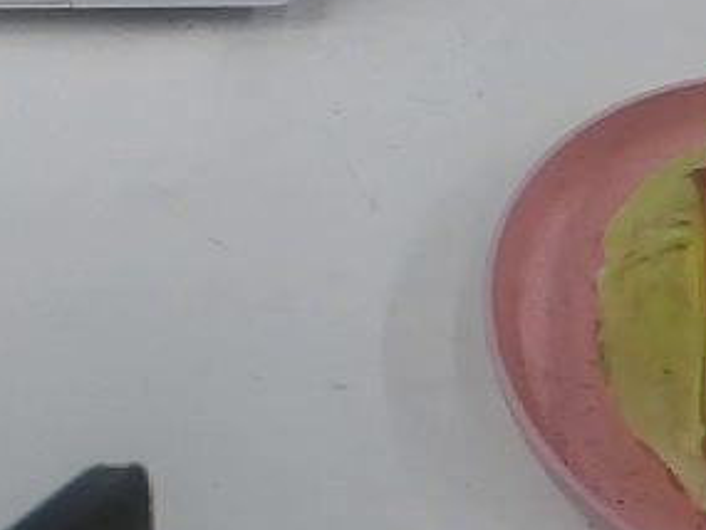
Input: camera distance: the spot at pixel column 355, row 6 less than the spot at pixel column 432, row 523? (Y/N)
Output: N.
Input: whats closer to the camera the spot at pixel column 469, row 303 or the spot at pixel column 340, row 65
Output: The spot at pixel column 469, row 303.
Input: How far from the spot at pixel column 355, row 6 is the spot at pixel column 469, row 303?
Output: 17.2 centimetres.
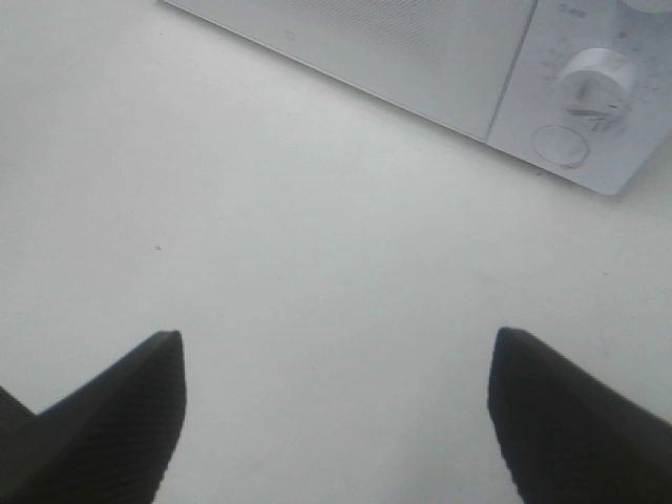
Input: camera distance: the spot at pixel column 507, row 404 less than the spot at pixel column 546, row 265? (Y/N)
Output: Y.
Input: whats closer to the camera the spot at pixel column 225, row 369 or the spot at pixel column 373, row 84
Output: The spot at pixel column 225, row 369.
Input: How far from the spot at pixel column 74, row 163 is the spot at pixel column 620, row 287?
Output: 42.4 centimetres.
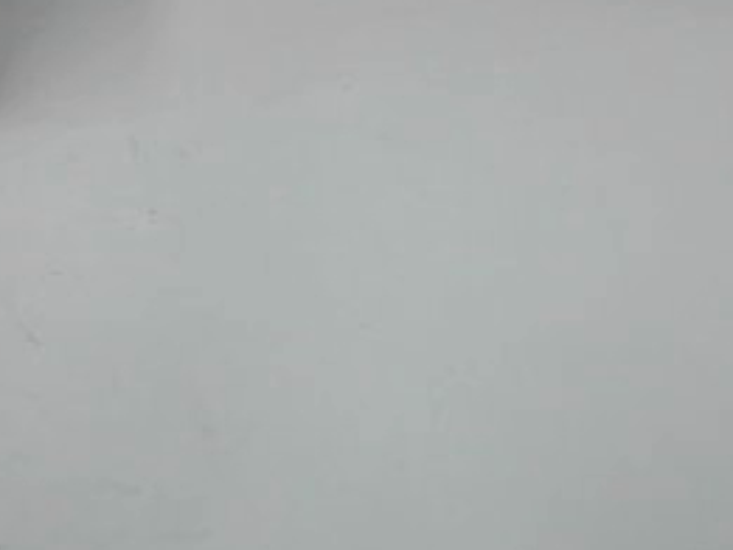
Input: camera distance: the spot at pixel column 212, row 498 less than the spot at pixel column 681, row 312? (Y/N)
Output: Y.
Input: whats closer to the camera the spot at pixel column 568, row 270 or the spot at pixel column 372, row 531
Output: The spot at pixel column 372, row 531.
Input: How far from the spot at pixel column 372, row 531 is the spot at pixel column 15, row 166?
Output: 20.2 centimetres.
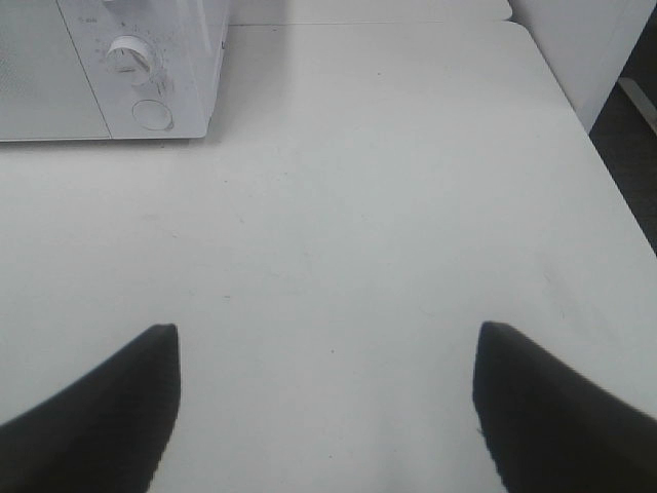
Input: camera distance: the spot at pixel column 4, row 396 less than the spot at pixel column 568, row 35? (Y/N)
Output: Y.
Input: whats closer to the camera the spot at pixel column 633, row 70 or the spot at pixel column 77, row 33
Output: The spot at pixel column 77, row 33.
Input: How far from the spot at pixel column 77, row 33 is the spot at pixel column 489, row 248?
Output: 39.0 centimetres.
